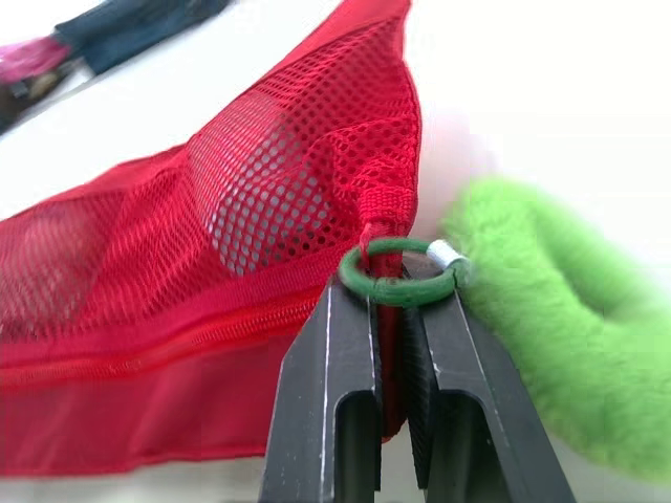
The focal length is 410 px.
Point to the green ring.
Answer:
(395, 292)

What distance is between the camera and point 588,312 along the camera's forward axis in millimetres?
79

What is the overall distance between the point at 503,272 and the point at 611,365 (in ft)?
0.079

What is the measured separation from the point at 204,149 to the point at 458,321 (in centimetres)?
12.4

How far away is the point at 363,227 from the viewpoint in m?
0.095

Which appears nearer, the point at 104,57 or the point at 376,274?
the point at 376,274

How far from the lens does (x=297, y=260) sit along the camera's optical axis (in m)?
0.123

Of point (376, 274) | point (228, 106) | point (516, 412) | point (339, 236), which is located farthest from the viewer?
point (228, 106)

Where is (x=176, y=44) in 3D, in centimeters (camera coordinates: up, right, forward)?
(24.1, -18.5, 46.6)

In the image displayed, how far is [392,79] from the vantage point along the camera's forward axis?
0.445ft

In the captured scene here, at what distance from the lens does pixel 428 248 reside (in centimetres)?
8.5

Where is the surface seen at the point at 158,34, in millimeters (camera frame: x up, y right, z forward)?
(256, -207, 471)

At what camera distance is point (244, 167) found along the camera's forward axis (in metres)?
0.133

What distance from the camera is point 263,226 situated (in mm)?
129

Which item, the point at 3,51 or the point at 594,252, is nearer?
the point at 594,252

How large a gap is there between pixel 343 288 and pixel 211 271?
3.06 inches

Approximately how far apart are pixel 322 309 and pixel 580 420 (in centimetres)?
5.0

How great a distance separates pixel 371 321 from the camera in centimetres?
6.8
